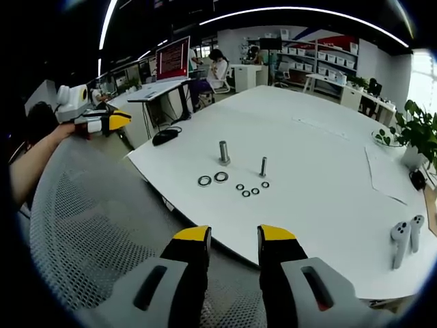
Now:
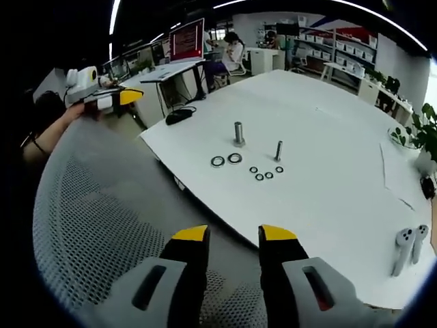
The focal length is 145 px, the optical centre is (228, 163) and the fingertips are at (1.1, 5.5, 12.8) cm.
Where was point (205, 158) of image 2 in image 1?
[193, 178]
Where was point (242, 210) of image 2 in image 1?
[231, 226]
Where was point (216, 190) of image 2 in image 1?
[204, 209]
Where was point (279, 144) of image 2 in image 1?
[264, 160]
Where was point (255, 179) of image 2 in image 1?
[242, 196]
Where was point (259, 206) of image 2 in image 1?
[248, 221]
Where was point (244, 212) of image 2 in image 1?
[232, 229]
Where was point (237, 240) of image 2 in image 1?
[230, 257]
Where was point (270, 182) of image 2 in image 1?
[257, 198]
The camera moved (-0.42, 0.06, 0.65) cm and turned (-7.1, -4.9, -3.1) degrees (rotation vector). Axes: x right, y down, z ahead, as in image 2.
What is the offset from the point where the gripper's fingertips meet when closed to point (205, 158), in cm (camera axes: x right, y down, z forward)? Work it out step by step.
Match in image 1: (193, 178)
Lens distortion: small
Without the rotation = (193, 178) rotated by (7.1, 4.9, 3.1) degrees = (206, 158)
Disparity in x = 206 - 205 = 1 px, too small to triangulate
Depth by eye ≈ 37.6 cm
Right of the camera = (x - centre x) * depth / focal length = (205 - 228) * 37.6 / 145 = -6.0 cm
Down from the camera = (y - centre y) * depth / focal length = (158 - 163) * 37.6 / 145 = -1.3 cm
From the fingertips = (right, down, depth) - fingertips = (-6.0, -1.3, 37.6) - (1.1, 5.5, 12.8) = (-7.1, -6.8, 24.8) cm
Between the fingers? no
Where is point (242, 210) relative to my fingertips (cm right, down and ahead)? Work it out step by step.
Match in image 1: (231, 226)
Lens distortion: small
Without the rotation = (231, 226) rotated by (7.1, 4.9, 3.1) degrees = (240, 206)
Disparity in y = 206 - 210 = -4 px, too small to triangulate
Depth by eye ≈ 27.3 cm
Right of the camera ≈ 2.7 cm
Down from the camera ≈ 9.2 cm
From the fingertips = (right, down, depth) - fingertips = (2.7, 9.2, 27.3) - (1.1, 5.5, 12.8) = (1.6, 3.7, 14.5) cm
Between the fingers? no
